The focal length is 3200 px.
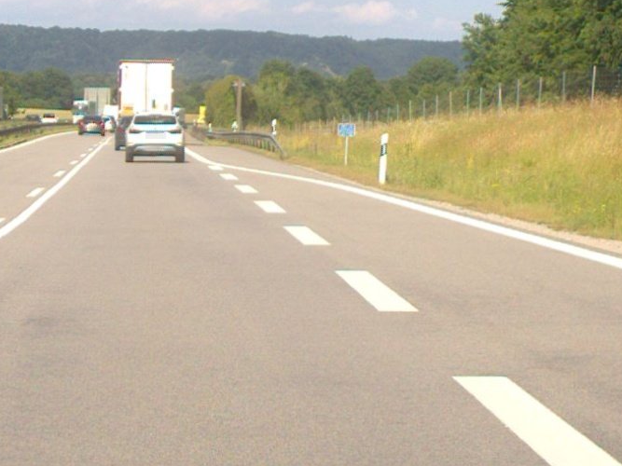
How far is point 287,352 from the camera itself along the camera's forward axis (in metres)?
19.5

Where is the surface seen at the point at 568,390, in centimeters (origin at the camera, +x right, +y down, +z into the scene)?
(139, 84, 1742)

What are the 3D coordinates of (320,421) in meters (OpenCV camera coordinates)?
(0.05, 0.91, 15.63)

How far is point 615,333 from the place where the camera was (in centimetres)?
2187

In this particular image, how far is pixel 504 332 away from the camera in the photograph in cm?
2169

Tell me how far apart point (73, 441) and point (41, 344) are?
5715mm

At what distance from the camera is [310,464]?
45.2 ft

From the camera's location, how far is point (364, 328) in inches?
866

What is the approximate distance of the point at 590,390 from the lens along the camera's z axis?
57.1 feet

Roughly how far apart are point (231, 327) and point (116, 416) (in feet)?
20.8

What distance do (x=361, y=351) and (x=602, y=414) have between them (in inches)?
166

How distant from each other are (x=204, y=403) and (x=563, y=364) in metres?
3.34

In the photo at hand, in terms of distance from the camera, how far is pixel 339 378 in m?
18.0

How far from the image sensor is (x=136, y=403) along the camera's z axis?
16392mm

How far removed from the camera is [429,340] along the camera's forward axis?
20933 mm

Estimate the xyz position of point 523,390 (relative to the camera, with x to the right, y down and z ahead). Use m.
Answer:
(1.14, 0.84, 17.29)
